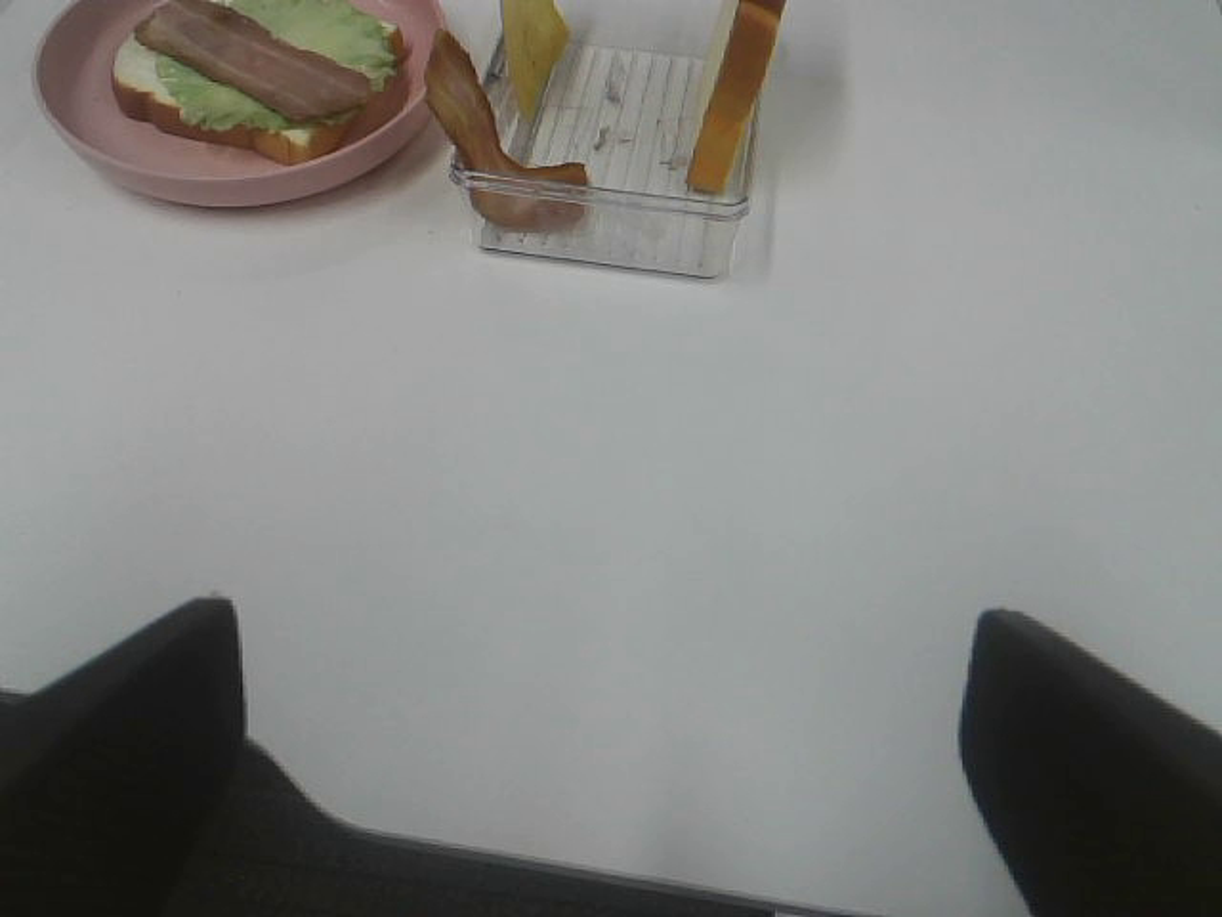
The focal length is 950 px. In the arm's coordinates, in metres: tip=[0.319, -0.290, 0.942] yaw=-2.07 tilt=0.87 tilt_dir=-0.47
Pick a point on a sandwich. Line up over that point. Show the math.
Sandwich: pixel (287, 81)
Going straight down, the gripper lands at: (614, 843)
Gap right in the image ≈ -0.160 m
Gap up in the image ≈ 0.347 m
Image right, in the arm's axes = (cos(yaw), sin(yaw)) = (cos(-2.07), sin(-2.07)) = (-0.479, -0.878)
Image up, in the arm's axes = (-sin(yaw), cos(yaw)) = (0.878, -0.479)
Move = gap right * image right + gap up * image up = -0.160 * (-0.479, -0.878) + 0.347 * (0.878, -0.479) = (0.381, -0.026) m
Target = tip + move = (0.319, -0.290) + (0.381, -0.026) = (0.700, -0.316) m
Length of the move = sqrt(0.381^2 + (-0.026)^2) = 0.382 m
Already lined up (within 0.02 m)? 0.382 >= 0.02, so no
